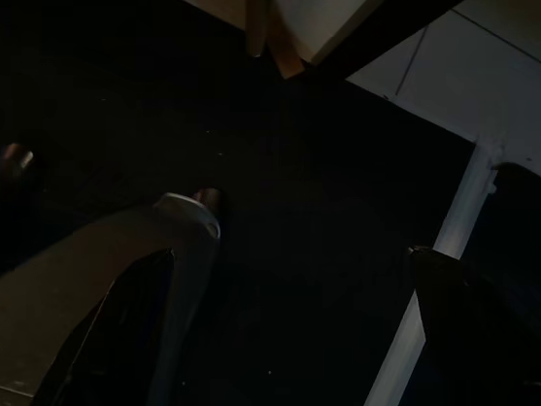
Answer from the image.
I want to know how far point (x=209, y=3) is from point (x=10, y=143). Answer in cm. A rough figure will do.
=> 38
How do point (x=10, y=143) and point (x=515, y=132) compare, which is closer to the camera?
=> point (x=10, y=143)
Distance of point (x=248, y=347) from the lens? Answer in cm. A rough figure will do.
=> 68
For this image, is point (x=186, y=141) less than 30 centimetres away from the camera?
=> no
